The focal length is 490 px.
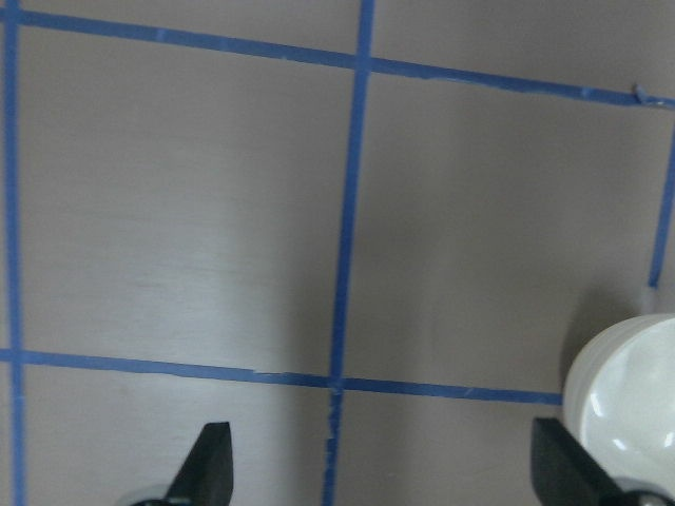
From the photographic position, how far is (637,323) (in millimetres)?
334

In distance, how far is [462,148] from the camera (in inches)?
14.38

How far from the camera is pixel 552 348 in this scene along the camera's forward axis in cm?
39.0

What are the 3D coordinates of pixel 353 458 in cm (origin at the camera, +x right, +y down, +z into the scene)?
(1.1, 16.3, 39.1)

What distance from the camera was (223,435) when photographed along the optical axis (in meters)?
0.137

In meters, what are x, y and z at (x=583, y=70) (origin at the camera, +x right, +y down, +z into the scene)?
(0.181, -0.138, 0.363)

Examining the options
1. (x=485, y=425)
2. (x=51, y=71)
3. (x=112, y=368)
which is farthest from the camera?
(x=485, y=425)

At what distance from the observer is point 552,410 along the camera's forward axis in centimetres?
39.7

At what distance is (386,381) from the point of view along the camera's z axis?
385 mm

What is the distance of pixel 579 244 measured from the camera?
38.0 cm

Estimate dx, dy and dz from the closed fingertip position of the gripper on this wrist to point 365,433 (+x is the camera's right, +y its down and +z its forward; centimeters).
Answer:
(0.8, 8.5, 22.9)

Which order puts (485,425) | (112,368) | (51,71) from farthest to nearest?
(485,425) > (112,368) > (51,71)

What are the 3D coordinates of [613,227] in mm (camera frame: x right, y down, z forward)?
(213, -22, 380)

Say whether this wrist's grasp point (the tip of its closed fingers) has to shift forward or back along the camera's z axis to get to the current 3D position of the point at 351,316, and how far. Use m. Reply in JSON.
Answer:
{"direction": "forward", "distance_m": 0.217}

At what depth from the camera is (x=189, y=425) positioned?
1.246 ft

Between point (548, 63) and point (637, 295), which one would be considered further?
point (637, 295)

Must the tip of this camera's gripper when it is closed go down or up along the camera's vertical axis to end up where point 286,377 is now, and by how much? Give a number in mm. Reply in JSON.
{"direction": "down", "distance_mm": 38}

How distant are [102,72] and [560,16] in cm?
33.1

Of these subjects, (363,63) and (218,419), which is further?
(218,419)

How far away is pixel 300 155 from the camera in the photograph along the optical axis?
35.9 cm

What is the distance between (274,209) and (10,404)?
25.0cm

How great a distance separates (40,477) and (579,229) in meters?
0.461

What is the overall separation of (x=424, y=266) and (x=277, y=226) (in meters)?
0.116

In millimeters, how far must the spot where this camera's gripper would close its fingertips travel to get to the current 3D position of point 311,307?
217

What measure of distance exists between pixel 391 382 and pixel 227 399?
0.422ft

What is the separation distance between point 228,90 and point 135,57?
0.067 meters

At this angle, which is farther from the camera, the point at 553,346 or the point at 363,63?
the point at 553,346
